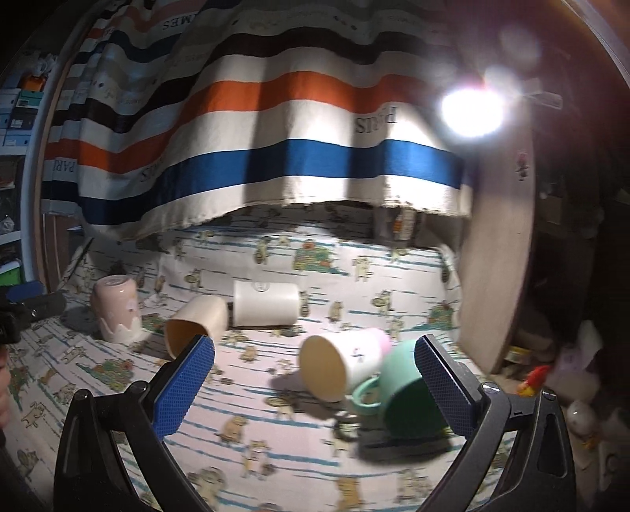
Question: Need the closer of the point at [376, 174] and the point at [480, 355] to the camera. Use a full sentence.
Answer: Between the point at [376, 174] and the point at [480, 355], the one more in the foreground is the point at [480, 355].

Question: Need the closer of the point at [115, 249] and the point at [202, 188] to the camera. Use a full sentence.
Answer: Between the point at [115, 249] and the point at [202, 188], the one more in the foreground is the point at [202, 188].

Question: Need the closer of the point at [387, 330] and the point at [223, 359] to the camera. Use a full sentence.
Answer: Between the point at [387, 330] and the point at [223, 359], the one more in the foreground is the point at [223, 359].

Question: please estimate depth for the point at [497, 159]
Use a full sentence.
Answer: Judging by eye, the point at [497, 159] is 11.7 inches from the camera.

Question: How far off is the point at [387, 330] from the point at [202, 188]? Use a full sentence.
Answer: From the point at [202, 188] to the point at [387, 330] it is 16.6 inches.

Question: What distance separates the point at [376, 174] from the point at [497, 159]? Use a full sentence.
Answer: The 3D distance between the point at [376, 174] and the point at [497, 159] comes to 9.1 inches.

